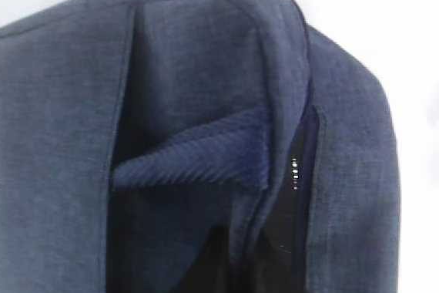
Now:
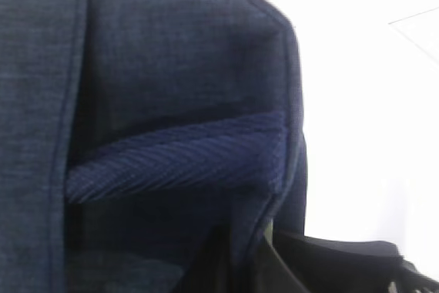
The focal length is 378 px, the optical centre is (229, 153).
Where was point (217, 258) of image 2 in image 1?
on the gripper
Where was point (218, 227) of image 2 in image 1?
on the gripper
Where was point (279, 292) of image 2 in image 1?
on the gripper
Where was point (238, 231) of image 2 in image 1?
on the gripper
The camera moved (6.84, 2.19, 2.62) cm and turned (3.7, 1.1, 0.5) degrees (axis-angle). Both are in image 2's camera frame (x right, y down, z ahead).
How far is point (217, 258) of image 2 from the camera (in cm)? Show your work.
In image 1: it moves with the camera, so can't triangulate
Estimated depth ≈ 9.4 cm
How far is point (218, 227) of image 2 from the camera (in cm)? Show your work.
In image 1: it moves with the camera, so can't triangulate
Estimated depth ≈ 11.4 cm
